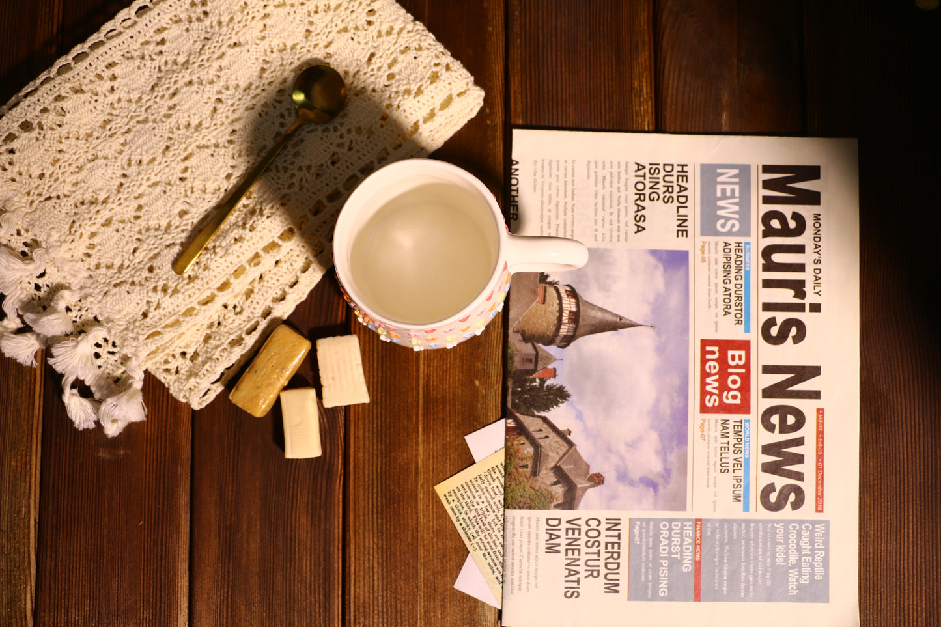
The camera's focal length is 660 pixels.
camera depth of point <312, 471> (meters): 0.351
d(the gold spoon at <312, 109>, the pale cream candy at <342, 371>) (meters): 0.136
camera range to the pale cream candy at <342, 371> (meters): 0.347
